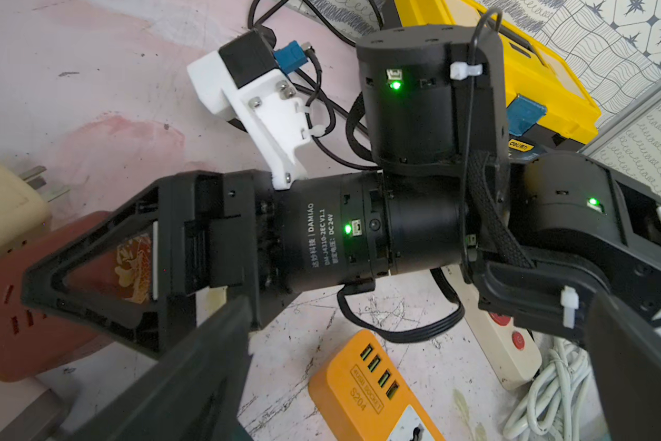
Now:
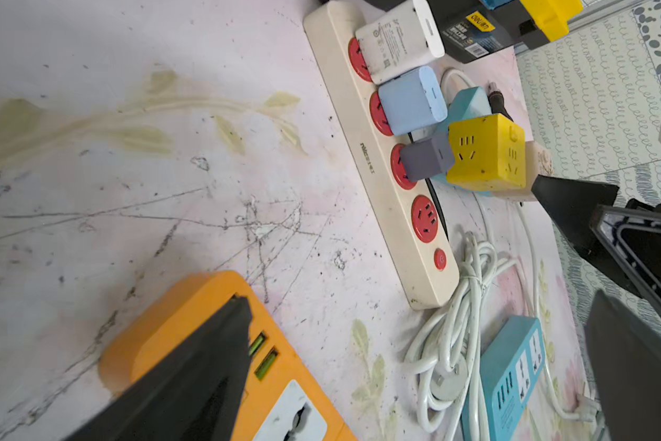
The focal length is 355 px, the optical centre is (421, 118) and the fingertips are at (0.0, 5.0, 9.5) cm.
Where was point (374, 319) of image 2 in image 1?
[471, 391]
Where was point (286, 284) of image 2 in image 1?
[400, 354]
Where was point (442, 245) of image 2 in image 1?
[518, 329]
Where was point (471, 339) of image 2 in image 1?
[565, 418]
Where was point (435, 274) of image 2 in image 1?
[515, 353]
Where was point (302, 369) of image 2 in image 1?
[415, 400]
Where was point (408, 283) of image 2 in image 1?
[496, 364]
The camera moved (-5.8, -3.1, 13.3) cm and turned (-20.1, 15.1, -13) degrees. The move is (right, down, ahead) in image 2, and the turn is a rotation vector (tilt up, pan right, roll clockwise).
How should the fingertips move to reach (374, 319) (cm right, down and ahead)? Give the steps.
In image 1: (471, 391)
Lens distortion: small
Without the rotation = (471, 391) rotated by (20.1, -15.1, 13) degrees = (336, 226)
Shift in y = 226 − 319 = -93 px
Pixels from centre = 226 − 118 = 108 px
Depth = (focal length × move down − pixels from centre × move ahead) ÷ shift = (355 × (-3.1) − 108 × 13.3) ÷ (-93) = (-1100.5 − 1436.4) ÷ (-93) = -2536.9 ÷ (-93) = 27.3 cm
Right of the camera ≈ -3.6 cm
Down from the camera ≈ 14.4 cm
Offset = (right, down, depth) − fingertips = (-3.6, 14.4, 27.3) − (0.0, 5.0, 9.5) = (-3.6, 9.4, 17.8) cm
If I closed now, would that point be between the fingertips? no
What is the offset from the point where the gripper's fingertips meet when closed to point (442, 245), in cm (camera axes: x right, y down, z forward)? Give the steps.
In image 1: (518, 329)
Lens distortion: small, but non-square pixels can throw off triangulation
Depth ≈ 31.3 cm
Right of the camera ≈ 1.8 cm
Down from the camera ≈ 10.4 cm
Offset = (right, down, depth) − fingertips = (1.8, 10.4, 31.3) − (0.0, 5.0, 9.5) = (1.8, 5.4, 21.8) cm
If I closed now, would that point be between the fingertips? no
